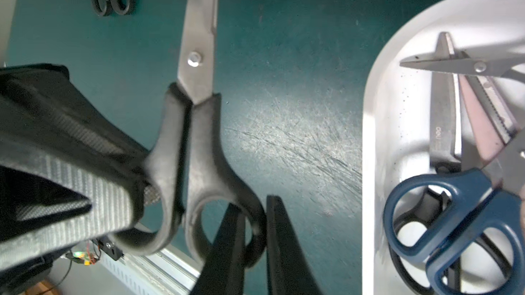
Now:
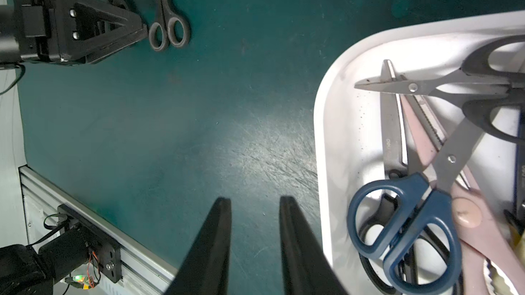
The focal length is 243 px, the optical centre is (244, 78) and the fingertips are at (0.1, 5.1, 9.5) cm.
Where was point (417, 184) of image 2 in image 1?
[477, 182]
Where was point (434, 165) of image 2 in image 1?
[501, 161]
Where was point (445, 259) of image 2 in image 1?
[503, 267]
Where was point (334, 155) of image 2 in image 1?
[381, 146]
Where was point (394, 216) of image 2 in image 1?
[444, 217]
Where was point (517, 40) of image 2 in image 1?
out of view
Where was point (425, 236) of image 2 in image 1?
[479, 240]
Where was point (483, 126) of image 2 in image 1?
out of view
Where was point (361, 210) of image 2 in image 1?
[397, 205]
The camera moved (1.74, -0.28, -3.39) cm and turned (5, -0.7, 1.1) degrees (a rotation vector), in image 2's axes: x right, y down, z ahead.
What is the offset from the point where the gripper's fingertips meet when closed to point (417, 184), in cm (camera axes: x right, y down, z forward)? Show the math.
In image 1: (477, 182)
Lens distortion: small
Without the rotation = (477, 182) rotated by (-5, 0.7, -1.1) degrees = (495, 205)
Shift in x = 495 − 417 = 78 px
Pixels from centre = 495 − 244 = 251 px
Depth = (focal length × move right − pixels from centre × move ahead) / shift = (243 × 1.74 − 251 × (-3.39)) / 78 = (422.82 − (-850.89)) / 78 = 1273.71 / 78 = 16.3 cm
Right of the camera ≈ 11.6 cm
Down from the camera ≈ 6.6 cm
From the fingertips = (right, down, depth) − fingertips = (11.6, 6.6, 16.3) − (0.1, 5.1, 9.5) = (11.5, 1.5, 6.8) cm
Would the fingertips close on that exact spot? no
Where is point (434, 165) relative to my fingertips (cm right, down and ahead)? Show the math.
In image 1: (501, 161)
Lens distortion: small
Without the rotation = (501, 161) rotated by (-5, 0.7, -1.1) degrees = (518, 181)
Shift in x = 518 − 434 = 84 px
Pixels from centre = 518 − 244 = 274 px
Depth = (focal length × move right − pixels from centre × move ahead) / shift = (243 × 1.74 − 274 × (-3.39)) / 84 = (422.82 − (-928.86)) / 84 = 1351.68 / 84 = 16.1 cm
Right of the camera ≈ 12.7 cm
Down from the camera ≈ 5.4 cm
From the fingertips = (right, down, depth) − fingertips = (12.7, 5.4, 16.1) − (0.1, 5.1, 9.5) = (12.6, 0.3, 6.6) cm
Would the fingertips close on that exact spot? no
